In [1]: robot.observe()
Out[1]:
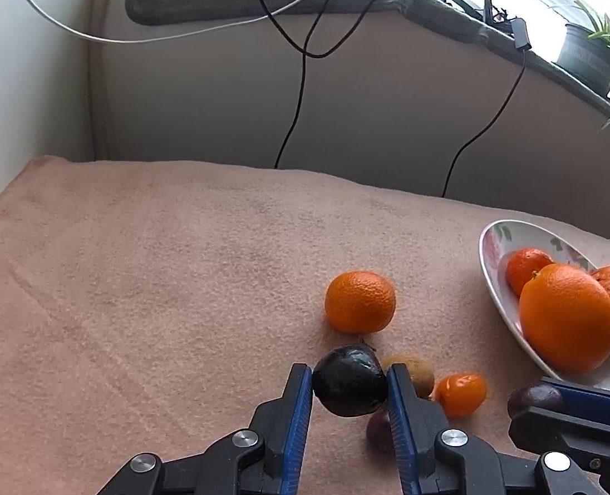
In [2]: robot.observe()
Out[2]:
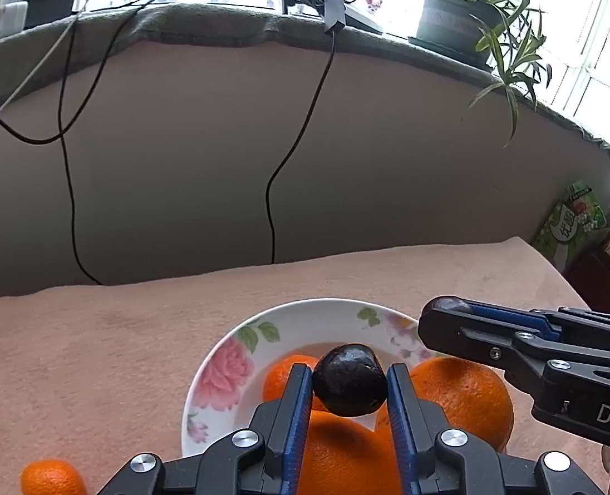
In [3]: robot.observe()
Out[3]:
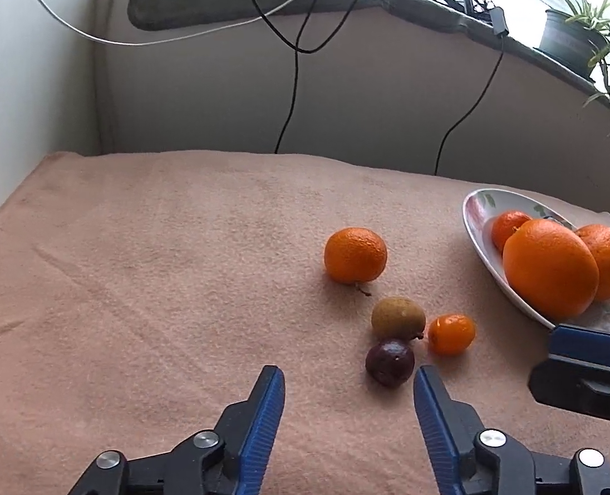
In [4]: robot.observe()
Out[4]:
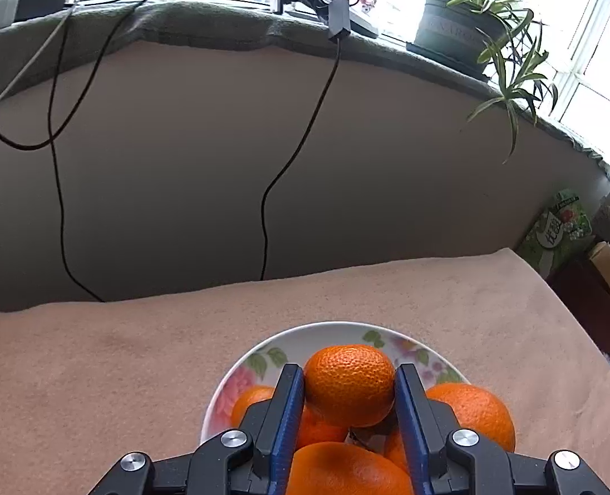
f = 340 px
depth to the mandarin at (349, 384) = 11 cm
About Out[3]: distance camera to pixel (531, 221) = 20 cm
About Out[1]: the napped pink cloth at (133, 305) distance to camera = 17 cm
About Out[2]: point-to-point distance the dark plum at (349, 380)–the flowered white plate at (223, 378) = 9 cm
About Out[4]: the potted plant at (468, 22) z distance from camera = 37 cm
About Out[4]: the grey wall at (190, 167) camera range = 33 cm
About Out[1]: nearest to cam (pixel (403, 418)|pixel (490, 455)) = Pixel (490, 455)
